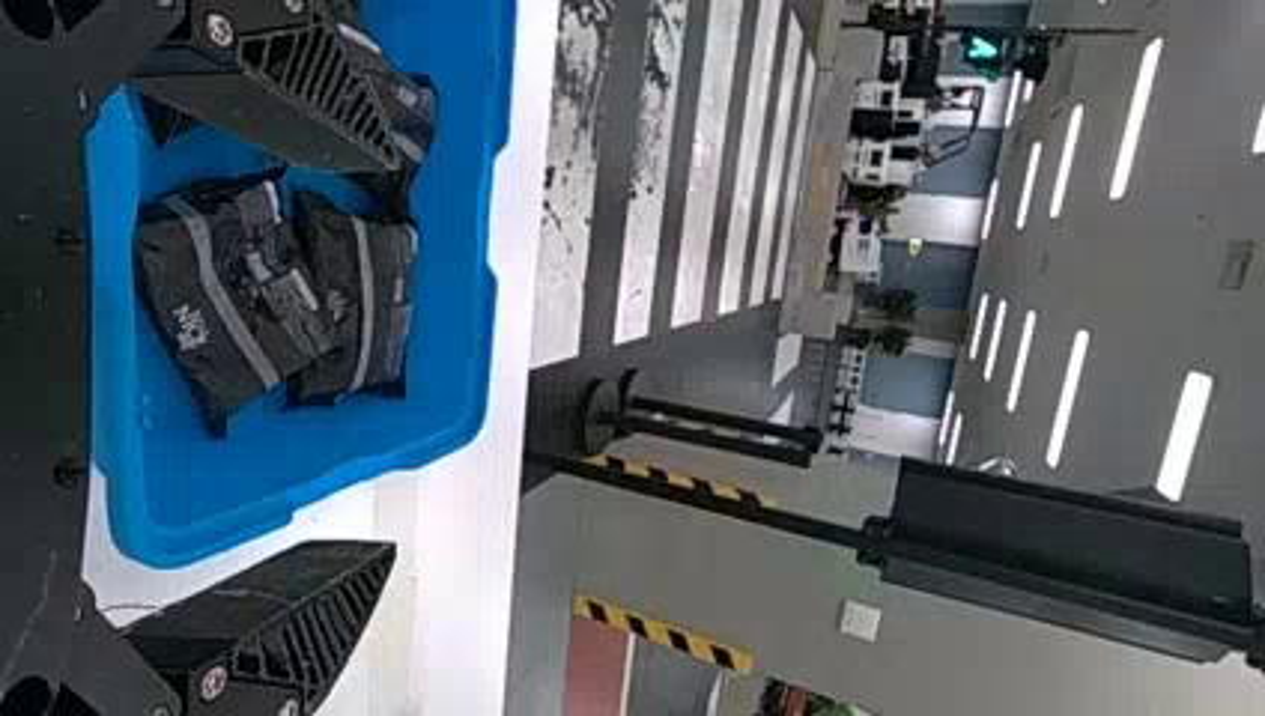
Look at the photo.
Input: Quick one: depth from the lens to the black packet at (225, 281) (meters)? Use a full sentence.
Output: The distance between the lens and the black packet at (225, 281) is 0.318m.
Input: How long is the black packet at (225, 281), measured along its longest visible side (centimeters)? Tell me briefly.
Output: Lengthwise, the black packet at (225, 281) comes in at around 10.4cm.
